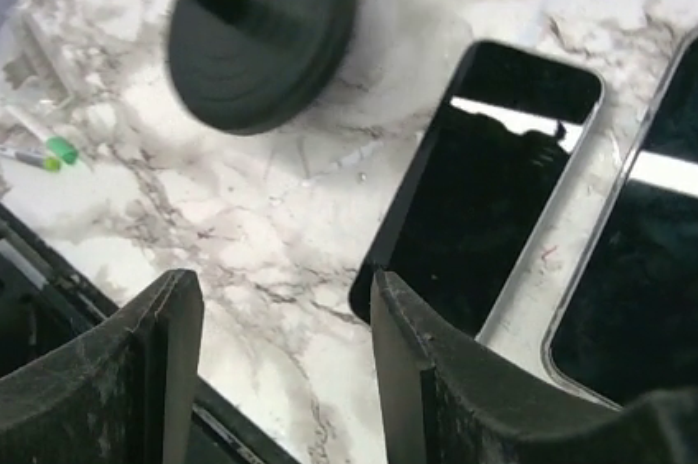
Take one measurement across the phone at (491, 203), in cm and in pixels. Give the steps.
Physical span ≈ 6.6 cm
Opposite edges: (411, 163), (537, 226)
Span in the image = sqrt((537 - 411)^2 + (226 - 163)^2) = 141 px
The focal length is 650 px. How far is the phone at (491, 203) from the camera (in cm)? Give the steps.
Depth = focal length * physical span / span in the image = 650 * 6.6 / 141 = 30.4 cm
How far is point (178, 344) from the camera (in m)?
0.122
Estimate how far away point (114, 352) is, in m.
0.094
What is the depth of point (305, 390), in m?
0.335
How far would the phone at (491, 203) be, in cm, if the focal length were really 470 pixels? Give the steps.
Depth = focal length * physical span / span in the image = 470 * 6.6 / 141 = 22.0 cm
